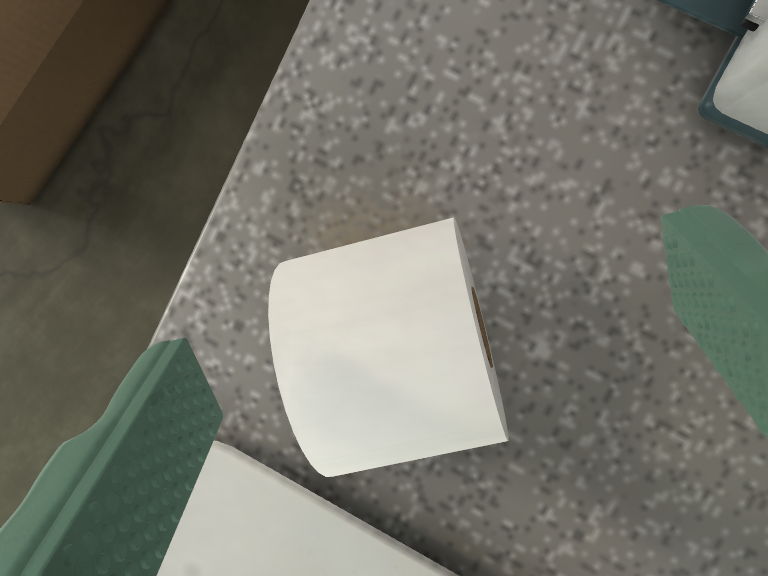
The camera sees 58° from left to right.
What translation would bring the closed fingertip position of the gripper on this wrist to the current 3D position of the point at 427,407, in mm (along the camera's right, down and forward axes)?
(3, 24, 34)

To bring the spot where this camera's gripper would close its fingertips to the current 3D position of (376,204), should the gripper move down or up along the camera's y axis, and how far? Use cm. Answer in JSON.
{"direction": "up", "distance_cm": 3.7}

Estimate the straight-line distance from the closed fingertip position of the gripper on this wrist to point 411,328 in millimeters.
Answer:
31

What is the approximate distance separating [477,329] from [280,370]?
0.174 ft

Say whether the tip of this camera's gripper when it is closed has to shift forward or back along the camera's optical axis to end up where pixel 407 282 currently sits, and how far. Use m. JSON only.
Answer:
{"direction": "forward", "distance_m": 0.035}

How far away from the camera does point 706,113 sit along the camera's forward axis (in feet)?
0.71

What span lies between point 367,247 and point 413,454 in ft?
0.20

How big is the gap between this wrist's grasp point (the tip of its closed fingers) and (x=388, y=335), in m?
0.03

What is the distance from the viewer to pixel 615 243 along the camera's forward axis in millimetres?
232

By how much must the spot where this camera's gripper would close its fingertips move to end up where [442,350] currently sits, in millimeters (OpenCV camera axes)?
(7, 9, 29)

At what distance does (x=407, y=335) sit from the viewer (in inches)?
6.96

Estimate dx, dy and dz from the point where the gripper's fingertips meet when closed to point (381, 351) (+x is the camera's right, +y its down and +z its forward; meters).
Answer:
(-0.009, 0.009, 0.032)

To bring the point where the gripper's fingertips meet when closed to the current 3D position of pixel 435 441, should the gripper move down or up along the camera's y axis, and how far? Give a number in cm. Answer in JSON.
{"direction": "down", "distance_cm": 3.5}

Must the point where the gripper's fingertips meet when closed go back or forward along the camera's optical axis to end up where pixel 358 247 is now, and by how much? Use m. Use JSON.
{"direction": "forward", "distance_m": 0.054}

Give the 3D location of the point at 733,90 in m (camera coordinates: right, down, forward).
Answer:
(0.097, -0.055, 0.191)

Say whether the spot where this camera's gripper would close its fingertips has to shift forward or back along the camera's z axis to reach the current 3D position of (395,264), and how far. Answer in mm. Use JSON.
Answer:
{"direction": "forward", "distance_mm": 40}

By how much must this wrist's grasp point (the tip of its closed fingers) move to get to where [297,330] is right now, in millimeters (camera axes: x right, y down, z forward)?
(-31, 4, 38)

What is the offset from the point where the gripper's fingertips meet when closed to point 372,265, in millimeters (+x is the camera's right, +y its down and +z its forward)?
(-11, -13, 43)

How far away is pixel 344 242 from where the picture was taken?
24.6 centimetres

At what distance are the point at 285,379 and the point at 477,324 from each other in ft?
0.17
